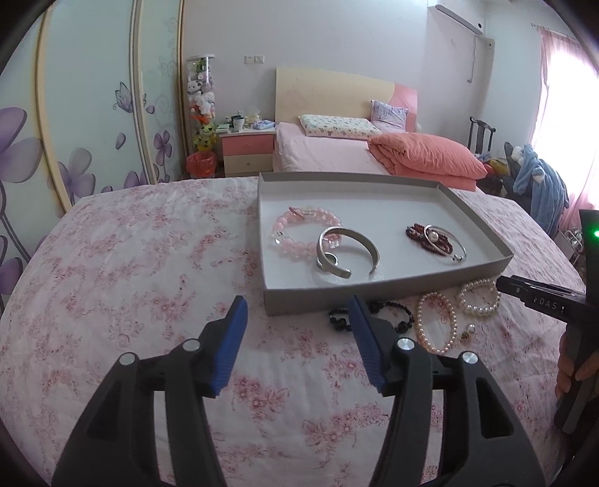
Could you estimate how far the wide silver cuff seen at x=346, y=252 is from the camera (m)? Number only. 0.243
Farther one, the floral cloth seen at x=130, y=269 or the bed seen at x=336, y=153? bed
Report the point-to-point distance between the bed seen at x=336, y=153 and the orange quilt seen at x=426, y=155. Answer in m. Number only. 0.576
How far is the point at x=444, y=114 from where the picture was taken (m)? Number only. 2.017
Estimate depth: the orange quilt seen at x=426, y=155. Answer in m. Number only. 1.051
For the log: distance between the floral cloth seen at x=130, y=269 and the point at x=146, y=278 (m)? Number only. 0.029
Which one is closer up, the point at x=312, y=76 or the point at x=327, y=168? point at x=327, y=168
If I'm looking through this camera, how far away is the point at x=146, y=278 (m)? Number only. 0.196
